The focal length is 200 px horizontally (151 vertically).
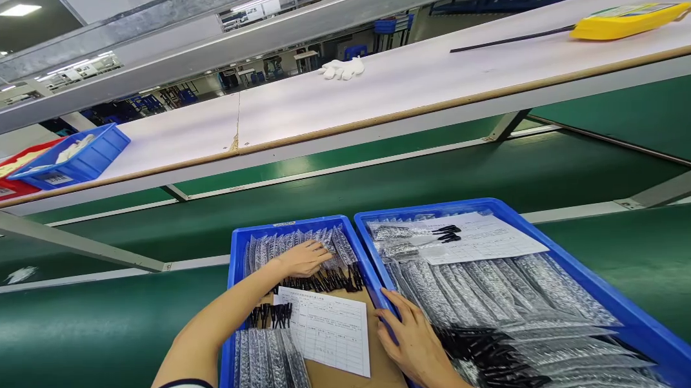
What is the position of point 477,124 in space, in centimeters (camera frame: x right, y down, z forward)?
(83.4, -64.2, 176.6)

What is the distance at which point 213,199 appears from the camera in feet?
2.883

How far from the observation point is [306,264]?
0.525m

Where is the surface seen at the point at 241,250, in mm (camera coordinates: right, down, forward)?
(-310, 240, 582)

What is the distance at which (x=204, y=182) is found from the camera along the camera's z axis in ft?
3.503

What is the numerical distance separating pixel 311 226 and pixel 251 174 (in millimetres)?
647

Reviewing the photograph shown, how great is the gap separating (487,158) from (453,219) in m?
0.707

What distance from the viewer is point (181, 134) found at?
31.9 cm

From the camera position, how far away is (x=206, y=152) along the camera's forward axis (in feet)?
0.900

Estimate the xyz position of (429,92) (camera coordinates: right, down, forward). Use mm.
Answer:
(120, -209, 363)

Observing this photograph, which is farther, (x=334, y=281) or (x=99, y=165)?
(x=334, y=281)

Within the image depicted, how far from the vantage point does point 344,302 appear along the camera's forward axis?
0.575 metres

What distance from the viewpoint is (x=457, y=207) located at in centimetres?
74.4

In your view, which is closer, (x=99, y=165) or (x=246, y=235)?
(x=99, y=165)

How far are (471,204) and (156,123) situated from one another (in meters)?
0.916

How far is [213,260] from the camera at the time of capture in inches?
28.52

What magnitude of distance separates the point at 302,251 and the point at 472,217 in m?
0.487

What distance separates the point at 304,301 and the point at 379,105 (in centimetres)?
61.2

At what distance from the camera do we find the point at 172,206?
0.861 meters

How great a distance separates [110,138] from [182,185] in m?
0.914
